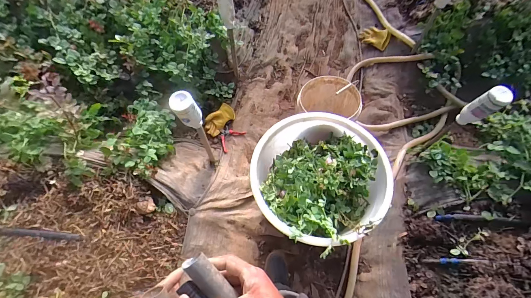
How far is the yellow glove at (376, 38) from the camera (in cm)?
166.1
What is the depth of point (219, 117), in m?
1.492
